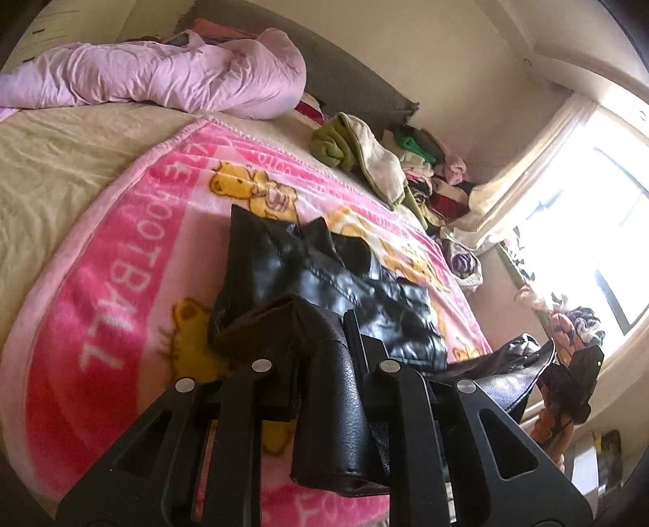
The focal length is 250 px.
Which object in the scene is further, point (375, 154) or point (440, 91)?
point (440, 91)

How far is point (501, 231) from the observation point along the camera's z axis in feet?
5.926

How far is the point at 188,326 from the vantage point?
232 millimetres

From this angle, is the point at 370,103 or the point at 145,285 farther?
the point at 370,103

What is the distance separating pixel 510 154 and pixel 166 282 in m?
2.750

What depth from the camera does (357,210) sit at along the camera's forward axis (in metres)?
0.734

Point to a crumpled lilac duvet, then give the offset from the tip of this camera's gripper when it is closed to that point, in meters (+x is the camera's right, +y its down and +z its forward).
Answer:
(162, 77), offset (-0.429, -0.517, 0.298)

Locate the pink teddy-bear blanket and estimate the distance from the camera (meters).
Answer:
(122, 284), 0.205 meters

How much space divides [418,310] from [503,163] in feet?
7.407

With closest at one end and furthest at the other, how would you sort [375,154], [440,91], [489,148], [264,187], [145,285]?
1. [145,285]
2. [264,187]
3. [375,154]
4. [440,91]
5. [489,148]

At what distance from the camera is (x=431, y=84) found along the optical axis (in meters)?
1.824

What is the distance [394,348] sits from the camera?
1.187 ft

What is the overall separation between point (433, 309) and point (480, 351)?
0.793 ft

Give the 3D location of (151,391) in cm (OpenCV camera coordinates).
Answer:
(-15.0, 11.6, 15.6)

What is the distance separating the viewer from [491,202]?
1795 mm

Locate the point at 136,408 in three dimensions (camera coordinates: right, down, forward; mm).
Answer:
(-159, 128, 138)

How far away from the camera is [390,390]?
7.2 centimetres

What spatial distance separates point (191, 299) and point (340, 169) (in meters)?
0.918

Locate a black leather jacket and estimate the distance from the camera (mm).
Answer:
(325, 280), 364 mm

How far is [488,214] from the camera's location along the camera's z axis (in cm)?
176.2
